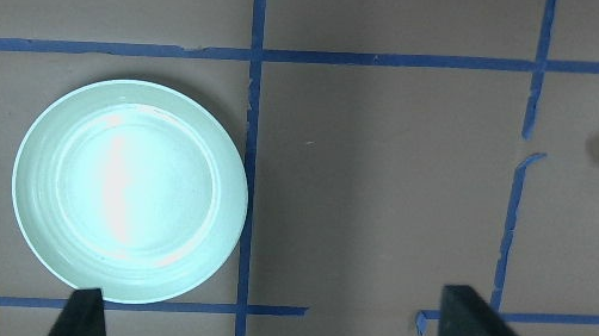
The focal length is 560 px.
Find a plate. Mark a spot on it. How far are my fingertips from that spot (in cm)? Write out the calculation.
Where the fingertips would meet: pixel (270, 302), depth ≈ 15.9 cm
Plate: pixel (129, 184), depth ≈ 48.5 cm
Ahead = object depth - fingertip depth = 48.5 - 15.9 = 32.6 cm
Right of the fingertips ≈ -9.9 cm
Down from the fingertips ≈ -2.4 cm
Straight-line distance = sqrt(ahead^2 + right^2 + down^2) = sqrt(32.6^2 + (-9.9)^2 + (-2.4)^2) = 34.2 cm
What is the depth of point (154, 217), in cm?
49.3
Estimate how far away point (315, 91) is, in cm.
47.1
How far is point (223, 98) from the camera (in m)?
0.473
